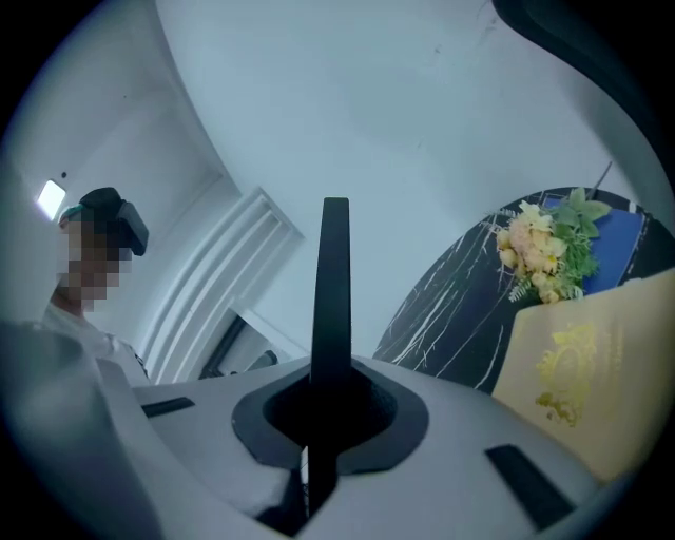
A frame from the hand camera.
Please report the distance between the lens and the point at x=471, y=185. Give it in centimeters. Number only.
37.6
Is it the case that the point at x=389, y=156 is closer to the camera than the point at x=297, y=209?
Yes.
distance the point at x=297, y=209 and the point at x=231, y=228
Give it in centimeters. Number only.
60.8
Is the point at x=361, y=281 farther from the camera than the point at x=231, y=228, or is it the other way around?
point at x=361, y=281
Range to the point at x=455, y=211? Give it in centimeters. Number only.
49.2
